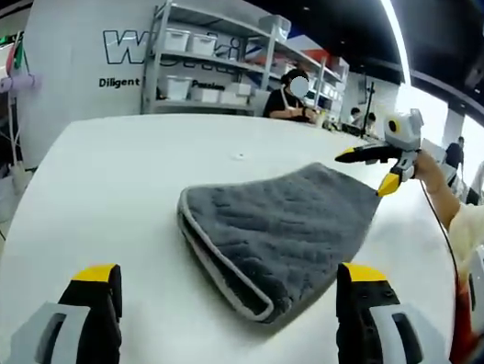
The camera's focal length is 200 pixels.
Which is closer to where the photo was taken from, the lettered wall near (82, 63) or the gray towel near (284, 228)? The gray towel
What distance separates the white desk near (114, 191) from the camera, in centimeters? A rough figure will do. About 25 centimeters
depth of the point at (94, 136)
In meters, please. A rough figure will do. About 0.45 meters
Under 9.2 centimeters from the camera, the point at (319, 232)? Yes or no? No
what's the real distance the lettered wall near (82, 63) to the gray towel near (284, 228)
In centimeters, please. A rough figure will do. About 264 centimeters
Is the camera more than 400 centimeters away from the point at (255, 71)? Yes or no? No
